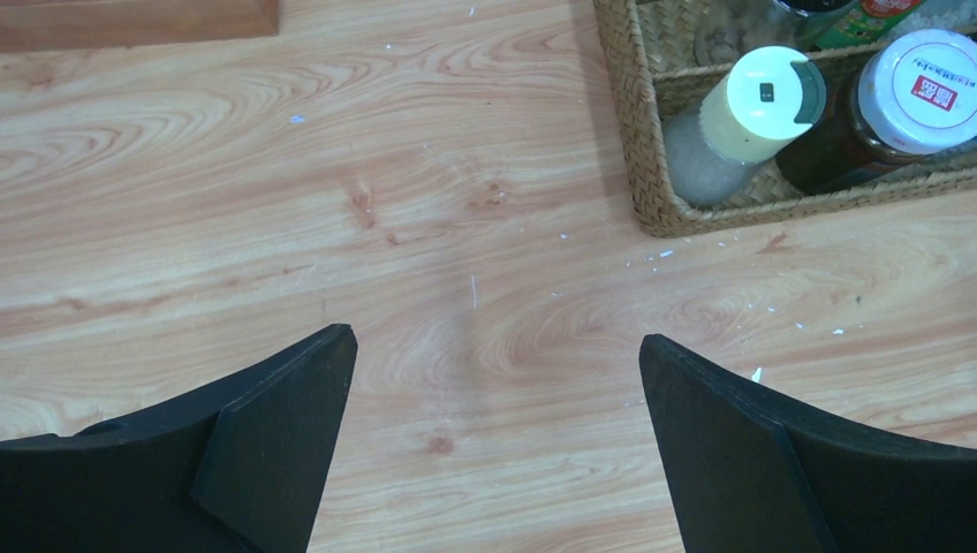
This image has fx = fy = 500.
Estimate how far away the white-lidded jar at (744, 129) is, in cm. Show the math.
Real size ≈ 4.5 cm
Opposite edges: (711, 90), (770, 158)
Apparent size = √((770 - 711)² + (158 - 90)²) = 90 px
Distance from the camera = focal length × real size / apparent size = 500 × 4.5 / 90 = 25.0 cm
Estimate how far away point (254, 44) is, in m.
0.35
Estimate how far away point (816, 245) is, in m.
0.34
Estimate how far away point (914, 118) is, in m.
0.24
